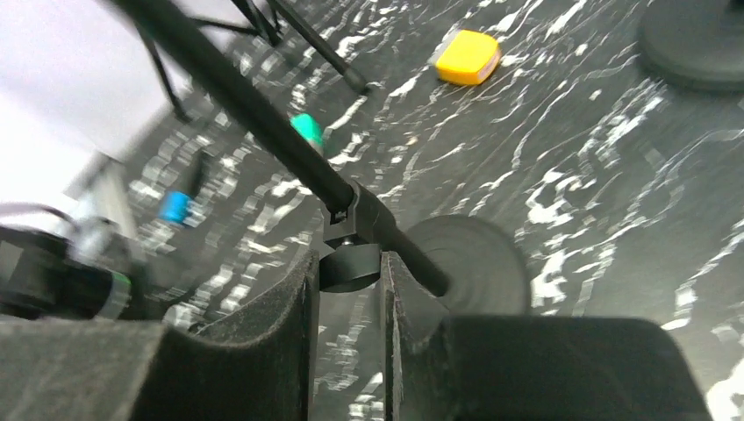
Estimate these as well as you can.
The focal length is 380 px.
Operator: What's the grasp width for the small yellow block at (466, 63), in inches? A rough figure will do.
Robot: 2 in.
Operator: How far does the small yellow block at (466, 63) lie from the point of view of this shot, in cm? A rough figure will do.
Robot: 33 cm.
